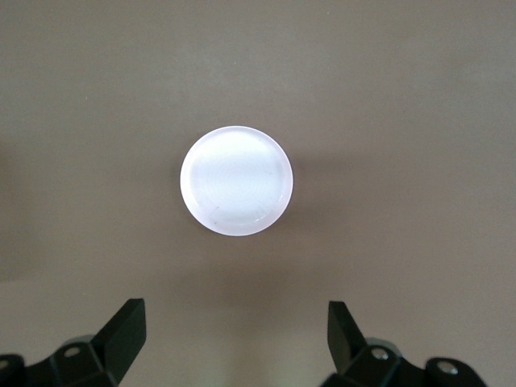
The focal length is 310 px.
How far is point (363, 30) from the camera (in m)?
0.479
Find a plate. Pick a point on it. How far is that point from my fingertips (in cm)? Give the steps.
Where the fingertips would meet: at (239, 308), depth ≈ 16.4 cm
Plate: at (237, 181), depth ≈ 52.9 cm
Ahead = object depth − fingertip depth = 52.9 − 16.4 = 36.5 cm
Right of the fingertips ≈ -2.7 cm
Down from the fingertips ≈ -8.3 cm
Distance = √(ahead² + right² + down²) = √(36.5² + (-2.7)² + (-8.3)²) = 37.5 cm
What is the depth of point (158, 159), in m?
0.516
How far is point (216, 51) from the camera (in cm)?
47.8
